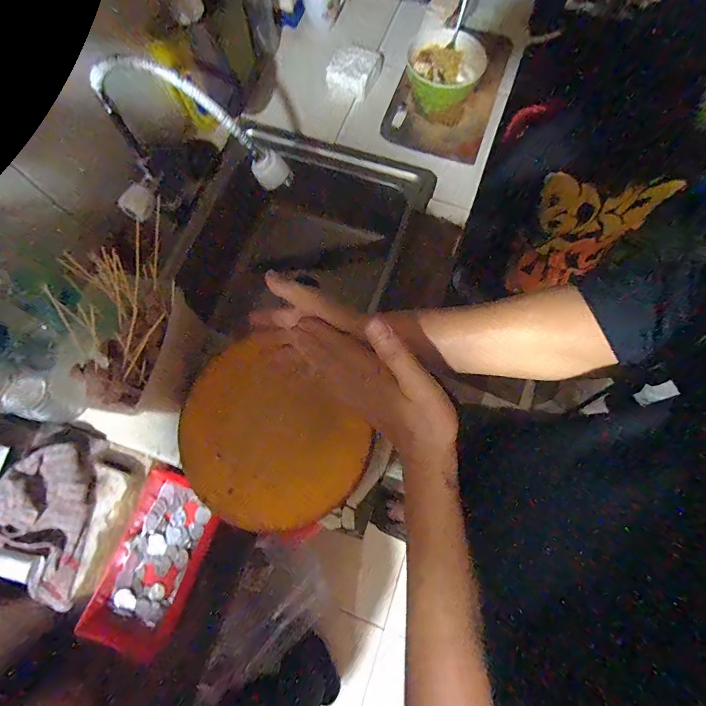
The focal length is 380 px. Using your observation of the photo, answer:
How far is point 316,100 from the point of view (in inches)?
35.09

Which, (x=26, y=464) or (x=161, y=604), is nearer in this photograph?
(x=26, y=464)

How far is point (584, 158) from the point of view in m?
0.722

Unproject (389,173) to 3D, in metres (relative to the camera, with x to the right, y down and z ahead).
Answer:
(0.072, -0.351, 0.733)

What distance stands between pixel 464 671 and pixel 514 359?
0.765 ft

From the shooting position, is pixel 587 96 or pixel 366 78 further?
pixel 366 78

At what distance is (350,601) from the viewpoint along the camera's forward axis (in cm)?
121.2

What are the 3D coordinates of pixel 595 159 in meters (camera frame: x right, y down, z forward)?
(0.455, -0.364, 0.704)

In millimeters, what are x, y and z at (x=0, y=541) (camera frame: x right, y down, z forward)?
(-461, 247, 491)

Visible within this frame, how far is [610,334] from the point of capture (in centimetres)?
29.9

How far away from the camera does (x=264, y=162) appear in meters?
0.546

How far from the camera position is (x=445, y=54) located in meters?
0.712

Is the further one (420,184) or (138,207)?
(420,184)

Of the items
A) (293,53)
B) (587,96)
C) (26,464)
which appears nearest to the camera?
(26,464)

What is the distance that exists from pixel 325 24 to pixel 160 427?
35.57 inches

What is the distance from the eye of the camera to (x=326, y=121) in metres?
0.916

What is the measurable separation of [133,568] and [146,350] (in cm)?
35.3

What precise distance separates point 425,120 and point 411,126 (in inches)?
1.11

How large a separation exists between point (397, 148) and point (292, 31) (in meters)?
0.377

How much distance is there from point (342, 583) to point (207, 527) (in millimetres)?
802

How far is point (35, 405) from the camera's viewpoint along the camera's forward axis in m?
0.535

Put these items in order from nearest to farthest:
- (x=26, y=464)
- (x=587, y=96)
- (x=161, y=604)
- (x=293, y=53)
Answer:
1. (x=26, y=464)
2. (x=161, y=604)
3. (x=587, y=96)
4. (x=293, y=53)

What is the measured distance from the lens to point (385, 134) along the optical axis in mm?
748
